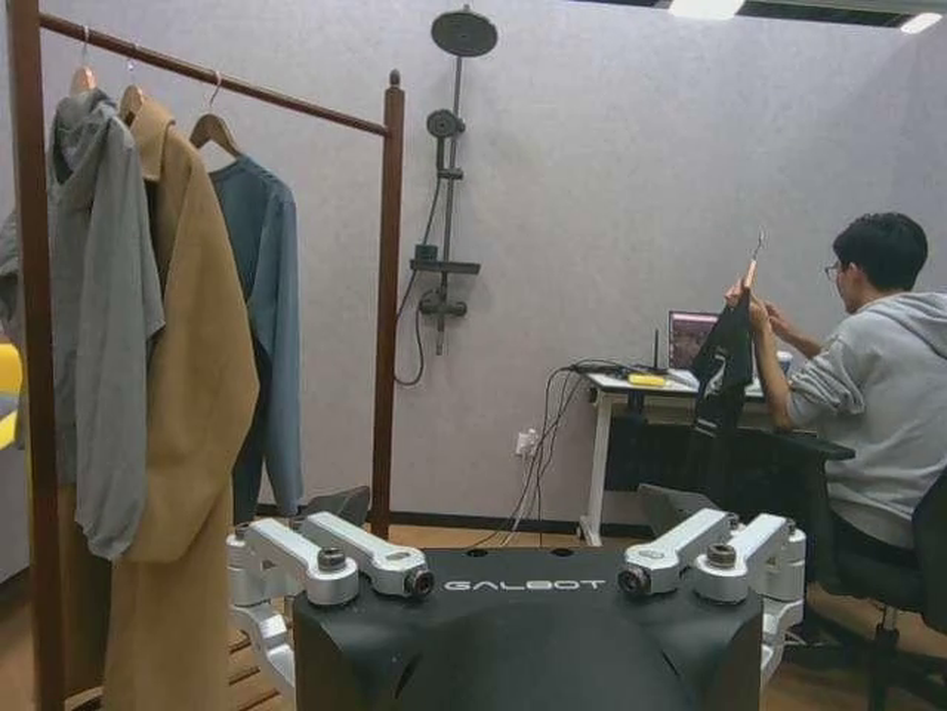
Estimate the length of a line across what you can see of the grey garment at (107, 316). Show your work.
Actual size ≈ 70.8 cm
Endpoints: (100, 90), (115, 557)
Size in pixels = √((115 − 100)² + (557 − 90)²) = 467 px
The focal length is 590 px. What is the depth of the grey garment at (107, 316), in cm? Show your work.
Distance = focal length × actual size / size in pixels = 590 × 70.8 / 467 = 89.4 cm
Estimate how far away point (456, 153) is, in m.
2.359
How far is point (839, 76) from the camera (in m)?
2.351
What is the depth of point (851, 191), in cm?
241.2
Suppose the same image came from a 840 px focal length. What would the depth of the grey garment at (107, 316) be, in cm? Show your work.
Distance = focal length × actual size / size in pixels = 840 × 70.8 / 467 = 127.3 cm
